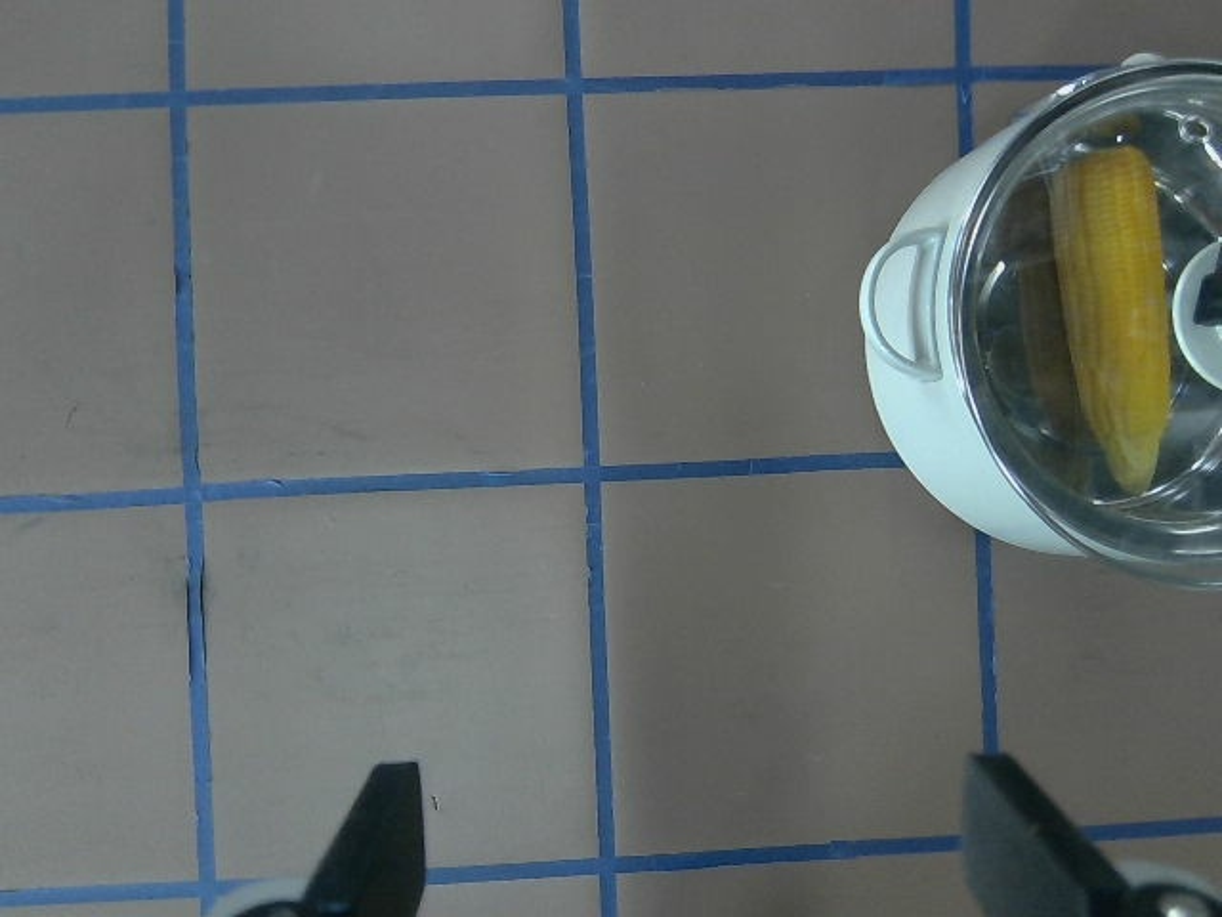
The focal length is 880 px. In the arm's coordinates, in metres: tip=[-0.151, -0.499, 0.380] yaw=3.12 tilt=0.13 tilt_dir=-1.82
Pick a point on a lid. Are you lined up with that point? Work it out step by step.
Lid: at (1089, 277)
Spot straight below the gripper: (619, 569)
Offset right in the picture ≈ 0.248 m
Offset up in the picture ≈ 0.157 m
Picture right, in the arm's axes = (cos(yaw), sin(yaw)) = (cos(3.12), sin(3.12)) = (-1.000, 0.022)
Picture up, in the arm's axes = (-sin(yaw), cos(yaw)) = (-0.022, -1.000)
Move = offset right × picture right + offset up × picture up = 0.248 × (-1.000, 0.022) + 0.157 × (-0.022, -1.000) = (-0.251, -0.152) m
Target = tip + move = (-0.151, -0.499) + (-0.251, -0.152) = (-0.402, -0.651) m
Distance to move = √((-0.251)² + (-0.152)²) = 0.293 m
Lined up (within 0.02 m)? 0.293 ≥ 0.02, so no
